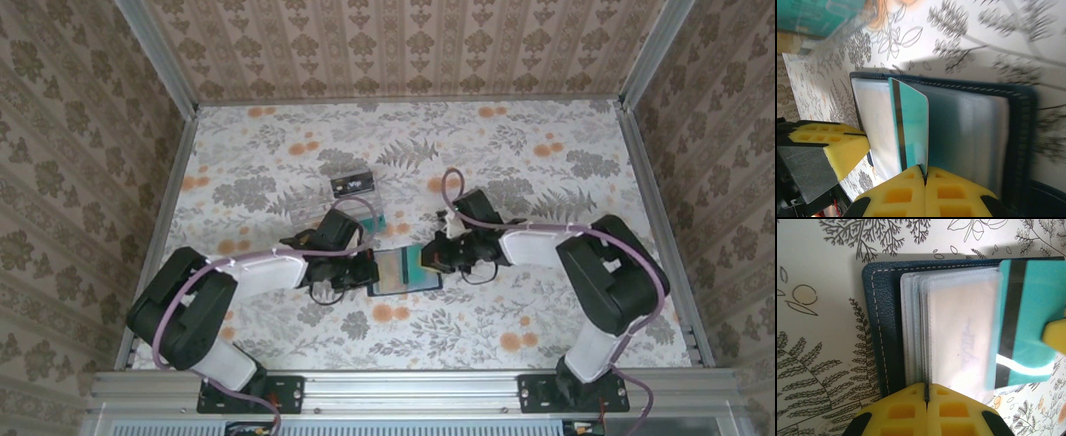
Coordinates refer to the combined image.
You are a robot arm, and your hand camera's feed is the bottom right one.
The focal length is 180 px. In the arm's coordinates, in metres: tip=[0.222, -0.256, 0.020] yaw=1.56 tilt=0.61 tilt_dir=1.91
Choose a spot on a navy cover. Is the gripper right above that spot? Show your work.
Navy cover: at (883, 332)
Going straight down, the gripper lands at: (918, 384)
Offset right in the picture ≈ -0.019 m
Offset up in the picture ≈ 0.035 m
Picture right, in the arm's axes = (cos(yaw), sin(yaw)) = (cos(1.56), sin(1.56)) = (0.011, 1.000)
Picture up, in the arm's axes = (-sin(yaw), cos(yaw)) = (-1.000, 0.011)
Move = offset right × picture right + offset up × picture up = -0.019 × (0.011, 1.000) + 0.035 × (-1.000, 0.011) = (-0.035, -0.019) m
Goal = tip + move = (0.222, -0.256) + (-0.035, -0.019) = (0.187, -0.275) m
Length of the move = √((-0.035)² + (-0.019)²) = 0.040 m
Lined up (within 0.02 m)? 0.040 ≥ 0.02, so no
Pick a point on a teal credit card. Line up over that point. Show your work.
Teal credit card: at (1029, 319)
Going straight down, the gripper lands at: (918, 384)
Offset right in the picture ≈ 0.074 m
Offset up in the picture ≈ 0.032 m
Picture right, in the arm's axes = (cos(yaw), sin(yaw)) = (cos(1.56), sin(1.56)) = (0.011, 1.000)
Picture up, in the arm's axes = (-sin(yaw), cos(yaw)) = (-1.000, 0.011)
Move = offset right × picture right + offset up × picture up = 0.074 × (0.011, 1.000) + 0.032 × (-1.000, 0.011) = (-0.031, 0.074) m
Goal = tip + move = (0.222, -0.256) + (-0.031, 0.074) = (0.191, -0.182) m
Length of the move = √((-0.031)² + 0.074²) = 0.080 m
Lined up before moving (within 0.02 m)? 0.080 ≥ 0.02, so no
